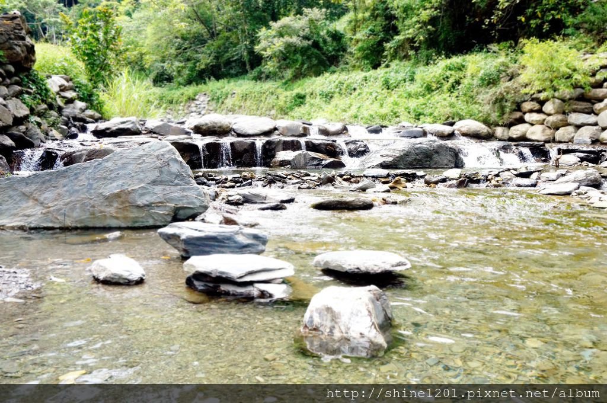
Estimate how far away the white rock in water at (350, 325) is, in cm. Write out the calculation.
Edges: (301, 322), (392, 322)
Physical span ≈ 36.5 cm
Span in the image = 392 − 301 = 91 px
Focal length ≈ 440 px
Distance from the camera = focal length × physical span ÷ span in the image = 440 × 36.5 ÷ 91 = 176.5 cm
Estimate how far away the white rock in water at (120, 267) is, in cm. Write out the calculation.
Edges: (88, 269), (144, 269)
Physical span ≈ 31.6 cm
Span in the image = 144 − 88 = 56 px
Distance from the camera = focal length × physical span ÷ span in the image = 440 × 31.6 ÷ 56 = 248.3 cm
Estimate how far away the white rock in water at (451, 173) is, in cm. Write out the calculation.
Edges: (442, 174), (460, 174)
Physical span ≈ 32.5 cm
Span in the image = 460 − 442 = 18 px
Distance from the camera = focal length × physical span ÷ span in the image = 440 × 32.5 ÷ 18 = 794.4 cm
